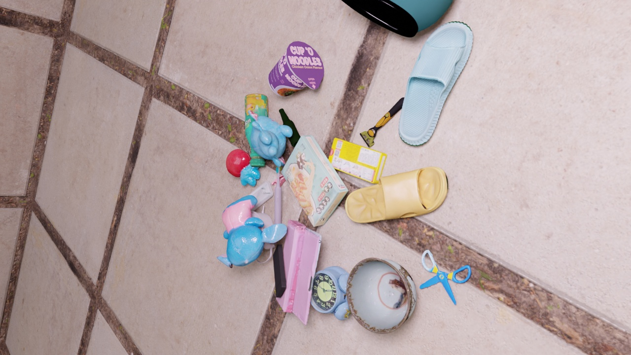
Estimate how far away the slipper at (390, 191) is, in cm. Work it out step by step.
Edges: (344, 208), (447, 186)
Actual size across the view ~ 23.5 cm
Size in pixels = sqrt((447 - 344)**2 + (208 - 186)**2) = 105 px
Focal length ~ 450 px
Depth = focal length * actual size / size in pixels = 450 * 23.5 / 105 = 100.7 cm
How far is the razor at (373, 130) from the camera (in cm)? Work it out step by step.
Edges: (360, 136), (404, 99)
Actual size across the view ~ 13.5 cm
Size in pixels = sqrt((404 - 360)**2 + (136 - 99)**2) = 57 px
Depth = focal length * actual size / size in pixels = 450 * 13.5 / 57 = 106.6 cm
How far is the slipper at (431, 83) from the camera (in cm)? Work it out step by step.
Edges: (459, 22), (403, 141)
Actual size across the view ~ 28.3 cm
Size in pixels = sqrt((459 - 403)**2 + (141 - 22)**2) = 132 px
Depth = focal length * actual size / size in pixels = 450 * 28.3 / 132 = 96.5 cm
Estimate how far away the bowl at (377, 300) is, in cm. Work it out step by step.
Edges: (381, 258), (381, 333)
Actual size across the view ~ 16.4 cm
Size in pixels = 333 - 258 = 75 px
Depth = focal length * actual size / size in pixels = 450 * 16.4 / 75 = 98.4 cm
